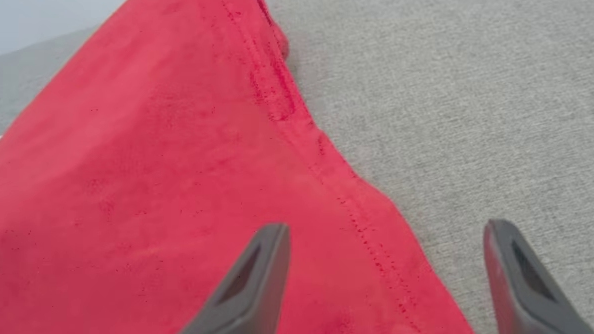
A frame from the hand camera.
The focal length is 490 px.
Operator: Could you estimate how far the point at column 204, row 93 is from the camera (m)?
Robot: 0.253 m, roughly.
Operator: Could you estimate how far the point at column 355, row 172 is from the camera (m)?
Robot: 0.210 m, roughly.
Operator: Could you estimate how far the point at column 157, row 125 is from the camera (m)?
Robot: 0.241 m, roughly.
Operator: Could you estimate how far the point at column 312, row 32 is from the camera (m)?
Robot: 0.299 m, roughly.
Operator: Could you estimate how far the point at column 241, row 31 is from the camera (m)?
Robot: 0.274 m, roughly.
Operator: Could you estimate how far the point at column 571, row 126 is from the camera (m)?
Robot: 0.192 m, roughly.
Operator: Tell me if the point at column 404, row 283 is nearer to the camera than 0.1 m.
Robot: no
